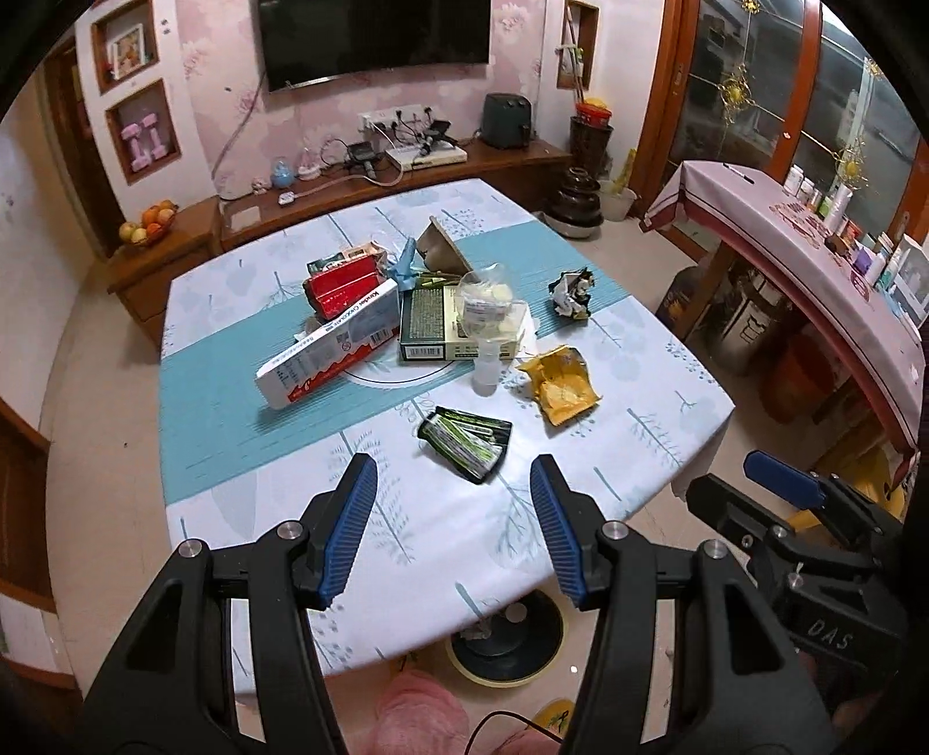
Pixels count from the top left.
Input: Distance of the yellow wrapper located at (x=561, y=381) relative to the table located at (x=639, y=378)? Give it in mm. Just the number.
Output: 119
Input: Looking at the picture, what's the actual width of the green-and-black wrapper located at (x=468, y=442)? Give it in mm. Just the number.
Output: 58
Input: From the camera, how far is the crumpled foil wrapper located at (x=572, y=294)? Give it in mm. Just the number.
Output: 428
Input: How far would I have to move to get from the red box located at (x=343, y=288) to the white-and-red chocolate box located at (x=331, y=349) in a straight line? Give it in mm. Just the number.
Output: 81
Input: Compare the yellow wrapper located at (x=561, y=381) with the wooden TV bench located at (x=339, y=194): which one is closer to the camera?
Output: yellow wrapper
